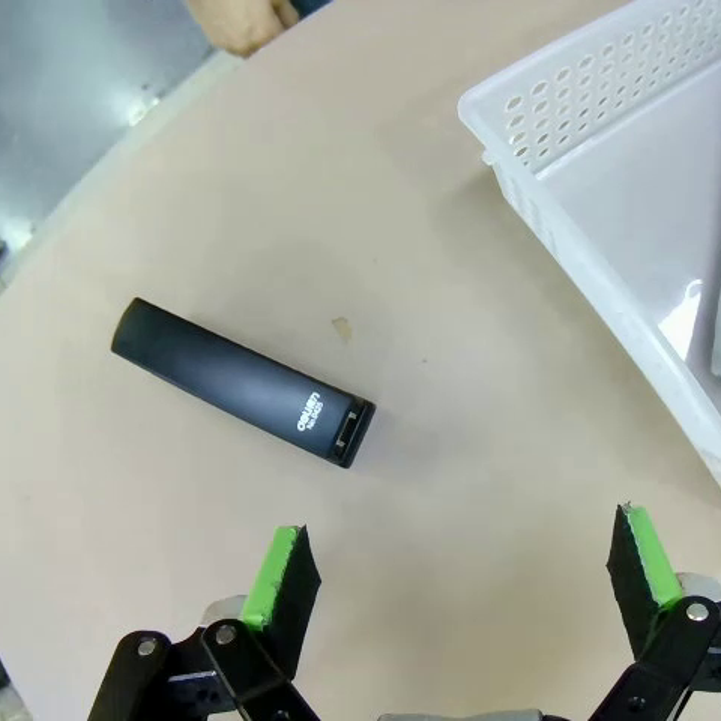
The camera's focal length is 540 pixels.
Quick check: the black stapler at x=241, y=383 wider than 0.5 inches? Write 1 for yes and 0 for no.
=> 1
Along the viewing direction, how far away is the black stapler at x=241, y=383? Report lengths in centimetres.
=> Somewhere near 21.9 centimetres.
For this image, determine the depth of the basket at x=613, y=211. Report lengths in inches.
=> Somewhere near 9.8 inches.
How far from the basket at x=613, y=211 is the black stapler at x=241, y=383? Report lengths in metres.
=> The distance is about 0.192 metres.
